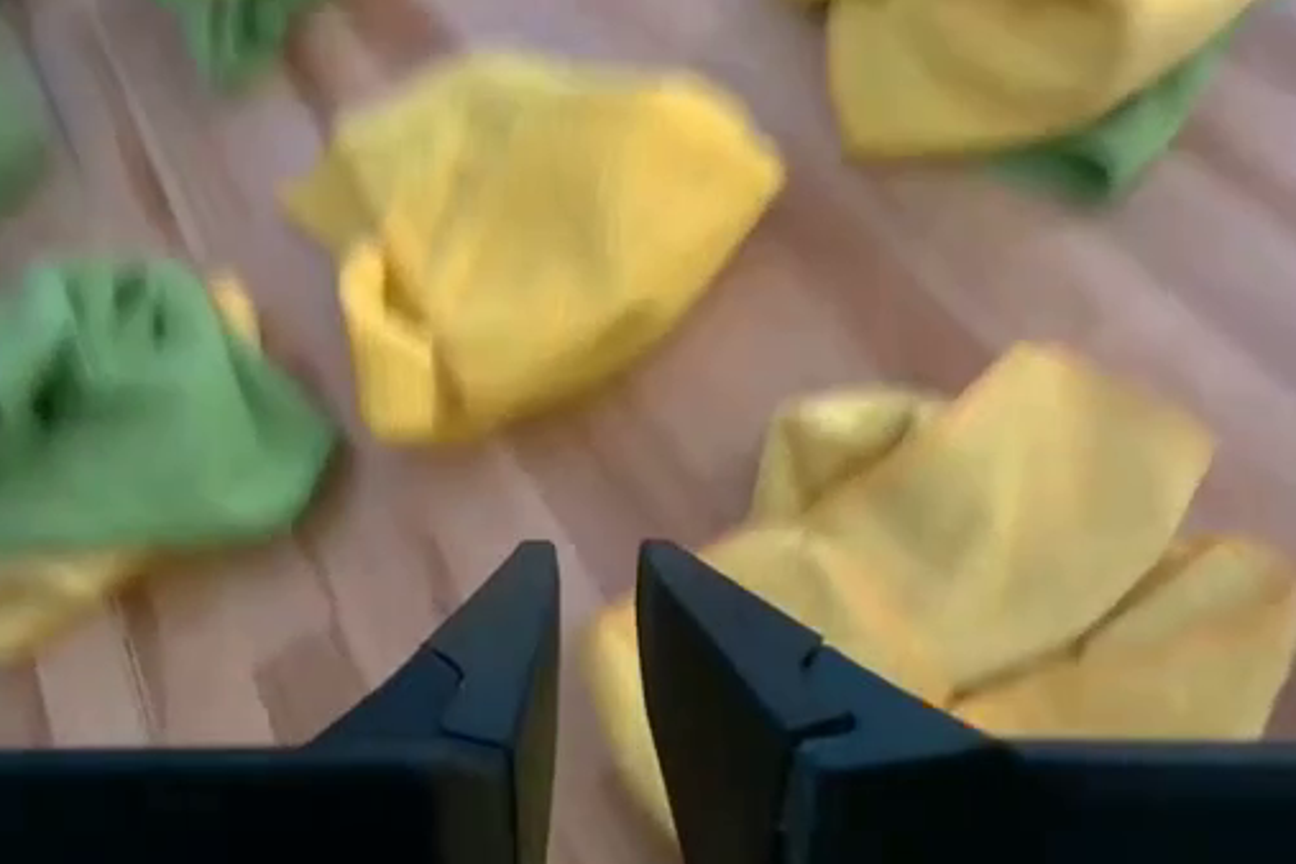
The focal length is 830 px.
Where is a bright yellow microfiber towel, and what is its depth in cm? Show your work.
Location: (532, 203)
Endpoints: (344, 299), (752, 128)
Apparent span = √((752 - 344)² + (299 - 128)²) = 442 px
Actual span ≈ 16.7 cm
Distance = focal length × actual span / apparent span = 830 × 16.7 / 442 = 31.4 cm
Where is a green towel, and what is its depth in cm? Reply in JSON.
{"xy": [113, 430], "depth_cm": 32.4}
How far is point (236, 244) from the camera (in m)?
0.415
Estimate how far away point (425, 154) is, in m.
0.333
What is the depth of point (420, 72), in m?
0.427
